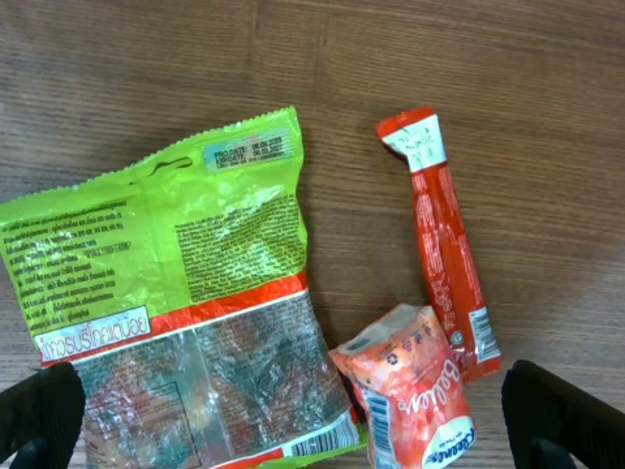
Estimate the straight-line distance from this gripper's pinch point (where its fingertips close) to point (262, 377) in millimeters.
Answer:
101

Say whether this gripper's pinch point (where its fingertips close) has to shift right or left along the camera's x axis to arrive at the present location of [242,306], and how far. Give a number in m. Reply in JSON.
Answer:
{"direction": "left", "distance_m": 0.027}

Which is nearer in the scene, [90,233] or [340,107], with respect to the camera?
[90,233]

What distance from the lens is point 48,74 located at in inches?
7.80

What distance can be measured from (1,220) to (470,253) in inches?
9.23

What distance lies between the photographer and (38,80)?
0.197 meters

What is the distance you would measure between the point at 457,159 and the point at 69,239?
0.202 m

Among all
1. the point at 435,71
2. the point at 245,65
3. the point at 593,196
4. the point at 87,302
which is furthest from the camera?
the point at 593,196

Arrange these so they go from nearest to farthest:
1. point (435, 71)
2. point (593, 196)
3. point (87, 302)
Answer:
point (87, 302) → point (435, 71) → point (593, 196)

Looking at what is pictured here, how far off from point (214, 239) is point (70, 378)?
0.106 metres

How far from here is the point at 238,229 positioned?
7.57 inches

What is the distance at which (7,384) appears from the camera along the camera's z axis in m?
0.193

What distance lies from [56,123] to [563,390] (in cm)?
22.4

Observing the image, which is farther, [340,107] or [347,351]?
[340,107]

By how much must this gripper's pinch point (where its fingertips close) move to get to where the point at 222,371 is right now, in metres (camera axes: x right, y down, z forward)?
(-0.035, 0.027, 0.090)

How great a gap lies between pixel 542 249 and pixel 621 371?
9.5cm

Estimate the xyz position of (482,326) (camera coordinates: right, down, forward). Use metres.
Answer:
(0.093, 0.051, 0.236)

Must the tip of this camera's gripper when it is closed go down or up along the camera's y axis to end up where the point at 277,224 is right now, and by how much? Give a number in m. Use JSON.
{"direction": "up", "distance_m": 0.038}

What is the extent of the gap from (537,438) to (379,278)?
149 millimetres

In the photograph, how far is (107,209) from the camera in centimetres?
18.1

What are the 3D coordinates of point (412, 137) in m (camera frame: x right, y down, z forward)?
(0.051, -0.050, 0.220)

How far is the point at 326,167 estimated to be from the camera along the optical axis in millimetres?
226

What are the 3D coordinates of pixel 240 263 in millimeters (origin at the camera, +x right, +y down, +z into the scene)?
(-33, 13, 191)

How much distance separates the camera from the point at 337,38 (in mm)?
227

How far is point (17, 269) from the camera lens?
0.174 m

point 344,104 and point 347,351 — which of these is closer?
point 347,351

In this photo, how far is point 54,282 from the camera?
0.175m
